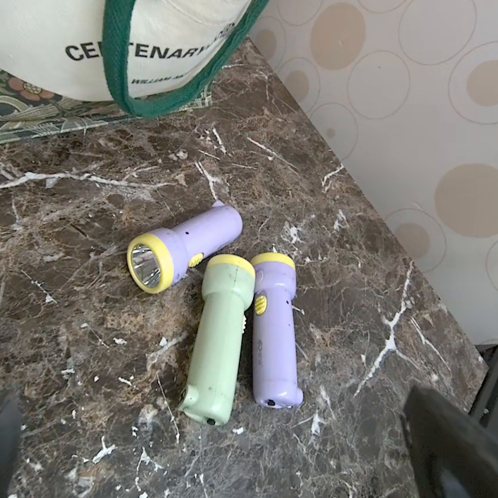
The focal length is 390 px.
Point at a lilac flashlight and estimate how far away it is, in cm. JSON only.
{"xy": [164, 252], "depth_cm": 30.2}
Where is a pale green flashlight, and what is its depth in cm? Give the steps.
Location: (229, 276)
Edges: (196, 335), (241, 343)
Span in pixels = sqrt((241 - 196)^2 + (343 - 335)^2) = 46 px
Actual span ≈ 3.6 cm
Distance from the camera = focal length * actual span / span in pixels = 390 * 3.6 / 46 = 30.5 cm
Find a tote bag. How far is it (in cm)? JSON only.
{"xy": [52, 21], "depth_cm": 24.4}
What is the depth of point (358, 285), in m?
0.478
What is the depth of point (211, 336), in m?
0.301
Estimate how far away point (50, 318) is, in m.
0.279
